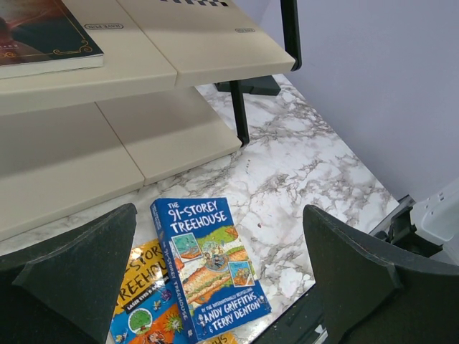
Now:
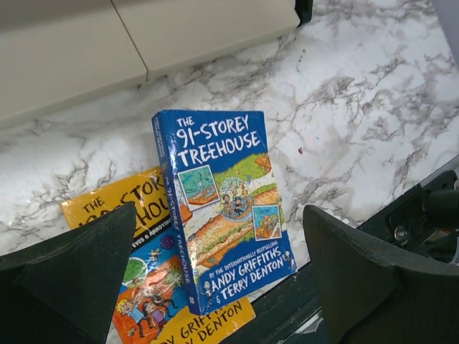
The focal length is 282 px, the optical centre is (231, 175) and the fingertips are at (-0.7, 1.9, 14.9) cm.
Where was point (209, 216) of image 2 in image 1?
[196, 266]
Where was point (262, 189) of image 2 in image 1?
[234, 250]
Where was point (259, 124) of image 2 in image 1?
[224, 206]
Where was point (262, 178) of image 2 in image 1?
[232, 242]
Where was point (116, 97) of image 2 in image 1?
[123, 198]
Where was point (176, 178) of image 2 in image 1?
[170, 240]
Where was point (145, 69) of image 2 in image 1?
[143, 178]
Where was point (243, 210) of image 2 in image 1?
[221, 264]
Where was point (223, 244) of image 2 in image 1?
[209, 287]
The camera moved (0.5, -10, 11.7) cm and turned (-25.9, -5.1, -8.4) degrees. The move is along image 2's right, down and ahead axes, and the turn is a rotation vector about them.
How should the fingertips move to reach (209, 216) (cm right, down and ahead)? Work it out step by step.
In image 1: (196, 266)
Lens distortion: small
Corrected for the turn = (196, 266) rotated by (25.9, 5.1, 8.4) degrees = (219, 131)
Disparity in y = 131 - 216 = -85 px
Pixels from centre = 131 - 175 = -44 px
Depth = (focal length * move down - pixels from centre * move ahead) / disparity = (282 * (-10) - (-44) * 11.7) / (-85) = (-2820 - (-514.8)) / (-85) = -2305.2 / (-85) = 27.1 cm
Right of the camera = (x - centre x) * depth / focal length = (209 - 231) * 27.1 / 282 = -2.1 cm
Down from the camera = (y - centre y) * depth / focal length = (216 - 175) * 27.1 / 282 = 3.9 cm
From the fingertips = (right, down, depth) - fingertips = (-2.1, 3.9, 27.1) - (-0.7, 1.9, 14.9) = (-1.4, 2.0, 12.2) cm
Between the fingers? no
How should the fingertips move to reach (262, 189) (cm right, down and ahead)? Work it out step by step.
In image 1: (234, 250)
Lens distortion: small
Corrected for the turn = (234, 250) rotated by (25.9, 5.1, 8.4) degrees = (258, 122)
Disparity in y = 122 - 189 = -67 px
Pixels from centre = 122 - 175 = -53 px
Depth = (focal length * move down - pixels from centre * move ahead) / disparity = (282 * (-10) - (-53) * 11.7) / (-67) = (-2820 - (-620.1)) / (-67) = -2199.9 / (-67) = 32.8 cm
Right of the camera = (x - centre x) * depth / focal length = (262 - 231) * 32.8 / 282 = 3.6 cm
Down from the camera = (y - centre y) * depth / focal length = (189 - 175) * 32.8 / 282 = 1.6 cm
From the fingertips = (right, down, depth) - fingertips = (3.6, 1.6, 32.8) - (-0.7, 1.9, 14.9) = (4.3, -0.3, 17.9) cm
Between the fingers? no
